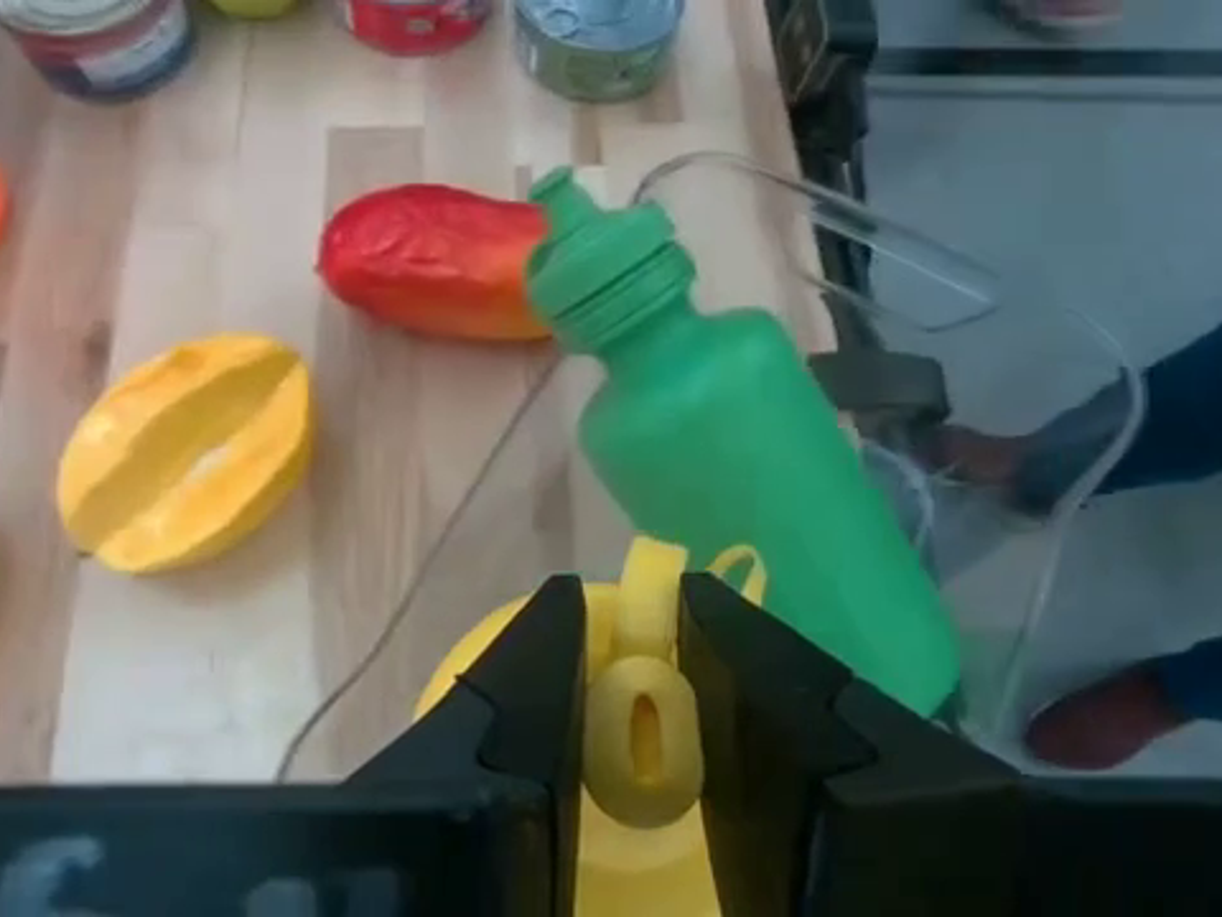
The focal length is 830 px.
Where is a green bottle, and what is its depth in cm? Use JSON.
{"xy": [759, 485], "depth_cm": 23.6}
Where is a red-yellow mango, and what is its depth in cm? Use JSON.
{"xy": [416, 255], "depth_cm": 32.2}
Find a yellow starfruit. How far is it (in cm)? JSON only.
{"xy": [187, 447], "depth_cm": 29.4}
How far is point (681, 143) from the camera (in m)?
0.42
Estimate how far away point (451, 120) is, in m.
0.41
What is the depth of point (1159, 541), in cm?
125.2
